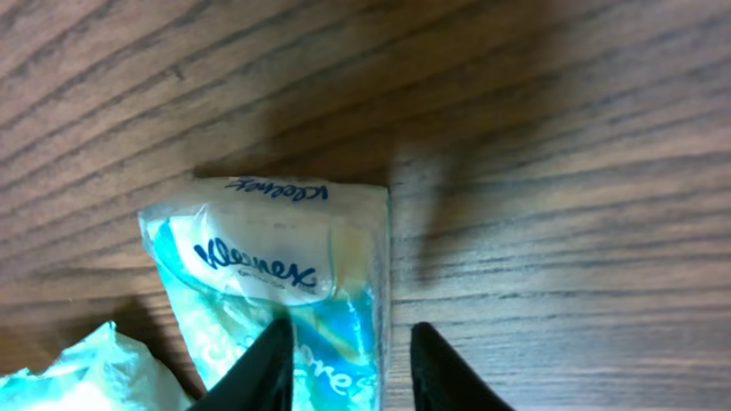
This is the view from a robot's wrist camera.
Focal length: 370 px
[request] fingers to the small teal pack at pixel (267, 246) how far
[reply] Approximately 1.4 in
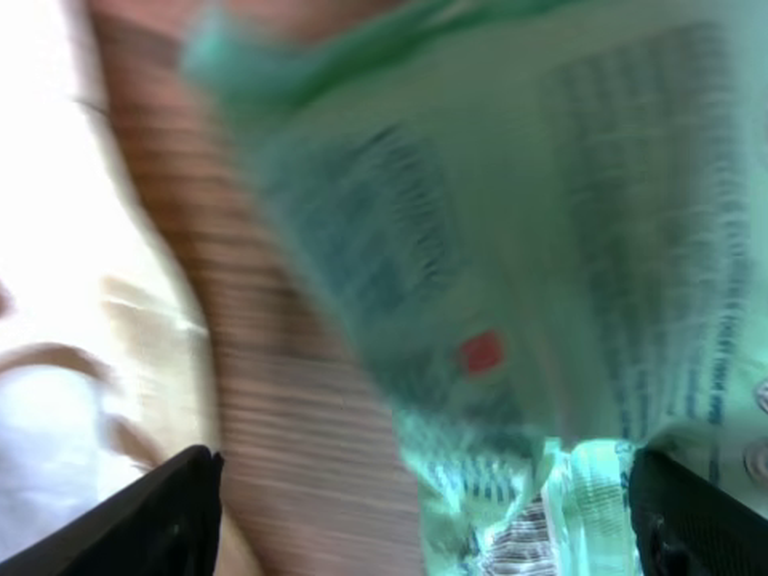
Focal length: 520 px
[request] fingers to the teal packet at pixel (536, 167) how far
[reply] Approximately 2.3 in
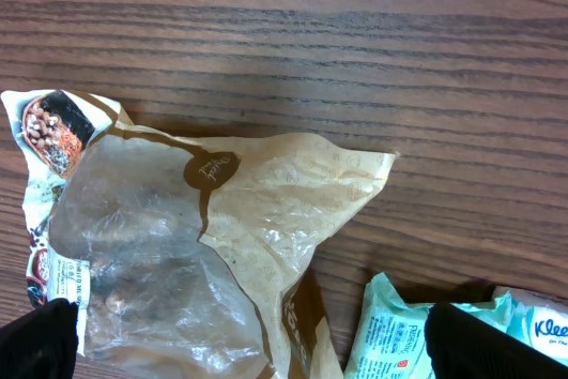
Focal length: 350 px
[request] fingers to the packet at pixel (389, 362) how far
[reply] Approximately 4.9 in
